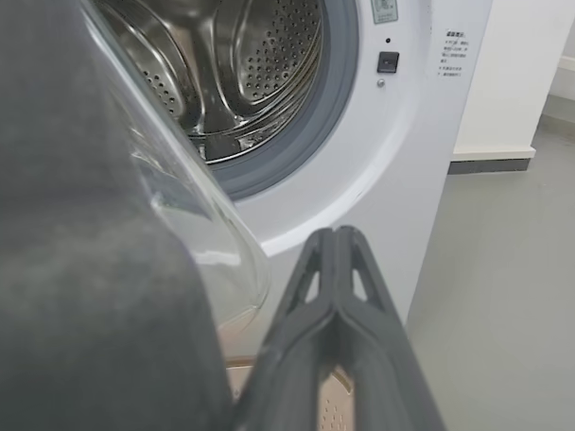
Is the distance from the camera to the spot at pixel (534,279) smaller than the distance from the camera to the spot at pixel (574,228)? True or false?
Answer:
True
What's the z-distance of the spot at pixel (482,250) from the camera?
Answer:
100.8 cm
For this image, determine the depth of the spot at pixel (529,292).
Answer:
89.7 cm
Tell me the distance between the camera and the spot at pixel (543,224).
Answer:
110.1 cm
